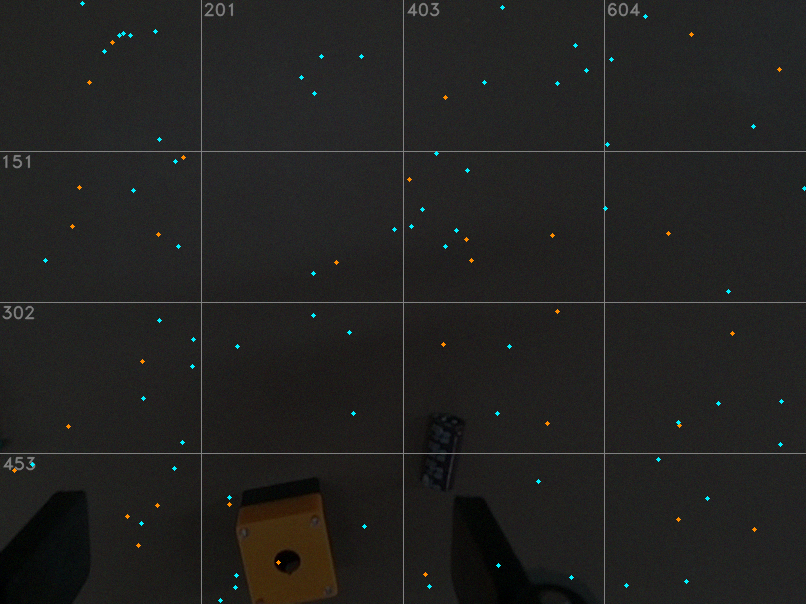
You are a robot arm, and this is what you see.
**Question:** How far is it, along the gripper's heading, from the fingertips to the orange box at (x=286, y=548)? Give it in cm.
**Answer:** 32.3

